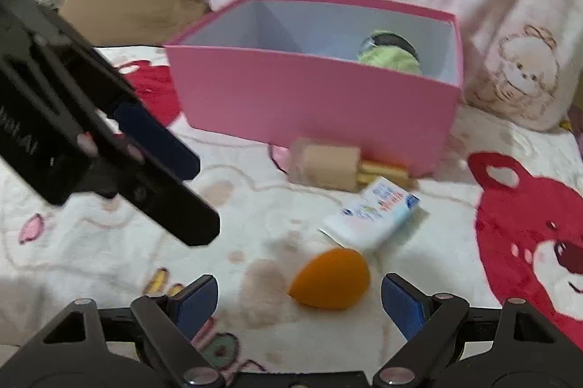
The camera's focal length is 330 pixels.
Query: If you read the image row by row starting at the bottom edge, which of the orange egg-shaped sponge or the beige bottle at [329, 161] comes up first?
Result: the orange egg-shaped sponge
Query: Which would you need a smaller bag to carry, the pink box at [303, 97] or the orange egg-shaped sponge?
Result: the orange egg-shaped sponge
